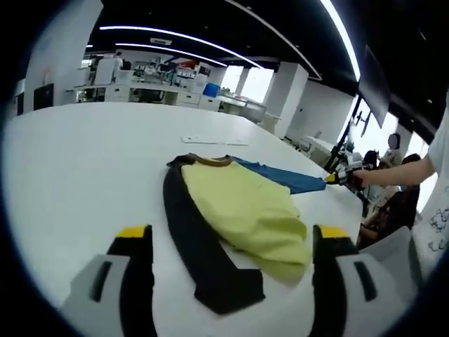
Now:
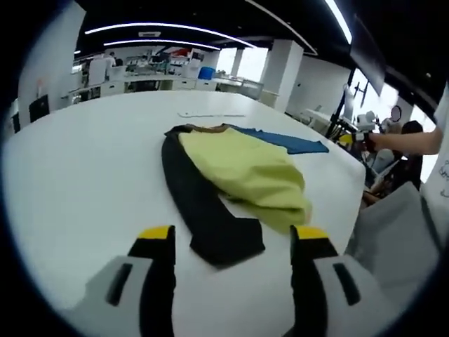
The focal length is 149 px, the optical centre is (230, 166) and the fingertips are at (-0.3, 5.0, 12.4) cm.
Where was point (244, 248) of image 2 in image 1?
[246, 296]
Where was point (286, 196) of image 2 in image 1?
[289, 251]
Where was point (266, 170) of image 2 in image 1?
[271, 223]
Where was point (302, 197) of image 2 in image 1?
[303, 251]
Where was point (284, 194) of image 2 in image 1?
[287, 249]
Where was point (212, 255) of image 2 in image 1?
[214, 300]
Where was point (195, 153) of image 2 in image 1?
[199, 195]
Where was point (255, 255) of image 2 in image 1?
[256, 304]
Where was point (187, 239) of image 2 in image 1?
[191, 288]
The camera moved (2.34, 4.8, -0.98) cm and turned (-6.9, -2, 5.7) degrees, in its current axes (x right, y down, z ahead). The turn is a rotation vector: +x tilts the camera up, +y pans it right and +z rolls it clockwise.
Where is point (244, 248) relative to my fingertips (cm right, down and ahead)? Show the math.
Same point in image 1: (246, 296)
Lens distortion: too large to triangulate
Estimated depth ≈ 16.1 cm
Right of the camera ≈ 1.8 cm
Down from the camera ≈ 10.0 cm
Offset = (right, down, depth) - fingertips = (1.8, 10.0, 16.1) - (-0.3, 5.0, 12.4) = (2.1, 5.0, 3.7) cm
Between the fingers? no
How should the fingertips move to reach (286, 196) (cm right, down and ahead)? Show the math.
Same point in image 1: (289, 251)
Lens distortion: too large to triangulate
Estimated depth ≈ 19.8 cm
Right of the camera ≈ 8.0 cm
Down from the camera ≈ 4.3 cm
Offset = (right, down, depth) - fingertips = (8.0, 4.3, 19.8) - (-0.3, 5.0, 12.4) = (8.3, -0.7, 7.4) cm
Between the fingers? no
